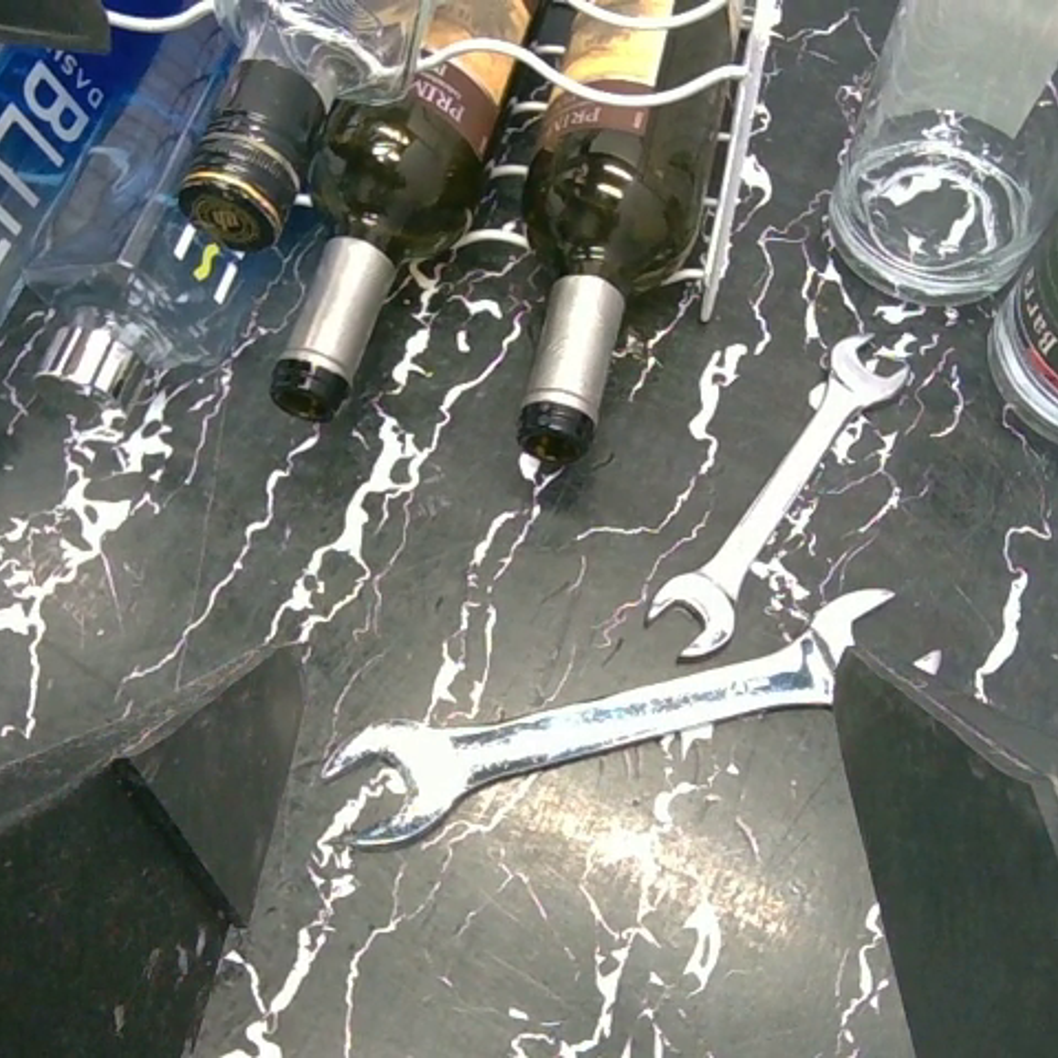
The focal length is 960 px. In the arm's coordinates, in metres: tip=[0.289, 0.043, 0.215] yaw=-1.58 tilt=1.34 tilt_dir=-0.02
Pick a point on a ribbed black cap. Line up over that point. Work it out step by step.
Ribbed black cap: at (250, 159)
Going straight down, the gripper lands at: (551, 855)
Offset right in the picture ≈ -0.085 m
Offset up in the picture ≈ 0.163 m
Picture right, in the arm's axes = (cos(yaw), sin(yaw)) = (cos(-1.58), sin(-1.58)) = (-0.009, -1.000)
Picture up, in the arm's axes = (-sin(yaw), cos(yaw)) = (1.000, -0.009)
Move = offset right * picture right + offset up * picture up = -0.085 * (-0.009, -1.000) + 0.163 * (1.000, -0.009) = (0.164, 0.084) m
Target = tip + move = (0.289, 0.043) + (0.164, 0.084) = (0.453, 0.127) m
Distance to move = sqrt(0.164^2 + 0.084^2) = 0.184 m
Lined up before moving (within 0.02 m)? 0.184 >= 0.02, so no
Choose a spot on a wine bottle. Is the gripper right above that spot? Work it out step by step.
Wine bottle: at (400, 170)
Going straight down, the gripper lands at: (551, 855)
Offset right in the picture ≈ -0.059 m
Offset up in the picture ≈ 0.247 m
Picture right, in the arm's axes = (cos(yaw), sin(yaw)) = (cos(-1.58), sin(-1.58)) = (-0.009, -1.000)
Picture up, in the arm's axes = (-sin(yaw), cos(yaw)) = (1.000, -0.009)
Move = offset right * picture right + offset up * picture up = -0.059 * (-0.009, -1.000) + 0.247 * (1.000, -0.009) = (0.248, 0.057) m
Target = tip + move = (0.289, 0.043) + (0.248, 0.057) = (0.537, 0.100) m
Distance to move = sqrt(0.248^2 + 0.057^2) = 0.254 m
Lined up (within 0.02 m)? 0.254 >= 0.02, so no
